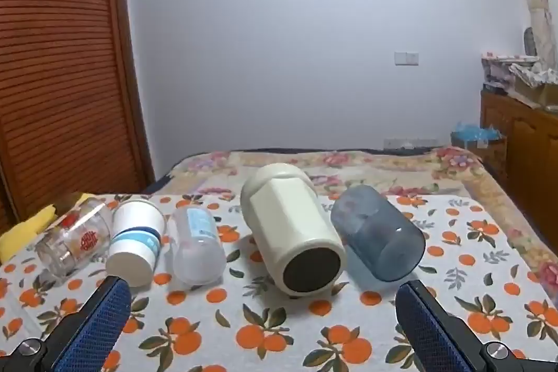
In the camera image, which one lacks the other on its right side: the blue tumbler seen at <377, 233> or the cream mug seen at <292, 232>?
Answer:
the blue tumbler
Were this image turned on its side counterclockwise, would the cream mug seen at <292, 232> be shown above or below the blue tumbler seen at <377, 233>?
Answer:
below
